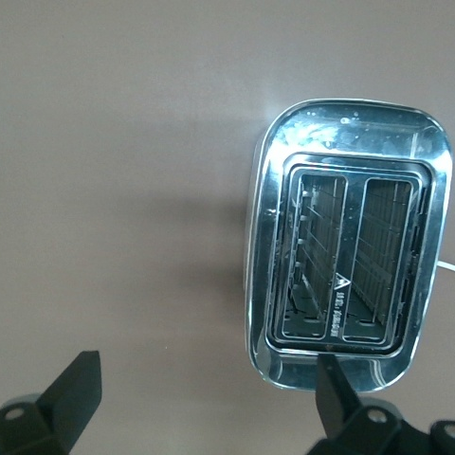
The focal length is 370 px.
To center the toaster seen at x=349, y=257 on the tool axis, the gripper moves 10.4 cm to the right and 2.1 cm up.
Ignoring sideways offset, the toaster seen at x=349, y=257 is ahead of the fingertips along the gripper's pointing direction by 13.8 cm.
